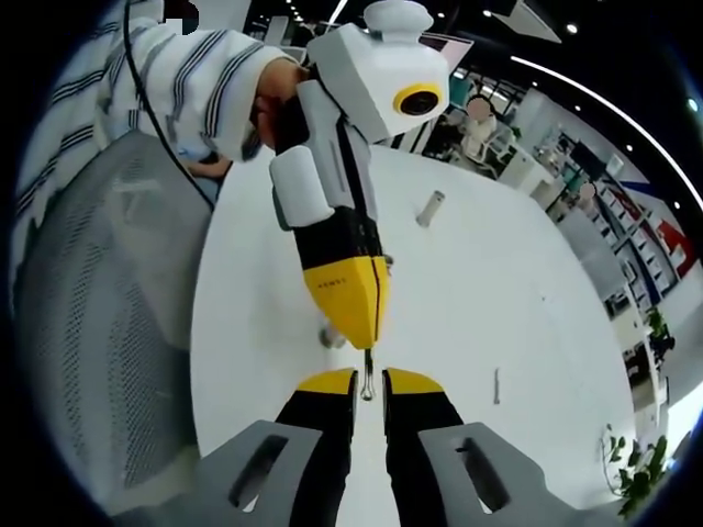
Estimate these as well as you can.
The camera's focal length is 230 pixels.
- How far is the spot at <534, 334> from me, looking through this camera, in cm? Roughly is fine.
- Estimated at 31 cm.
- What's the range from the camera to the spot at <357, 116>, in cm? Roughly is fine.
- Approximately 11 cm.
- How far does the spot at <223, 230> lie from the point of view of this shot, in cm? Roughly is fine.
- 26 cm from the camera.
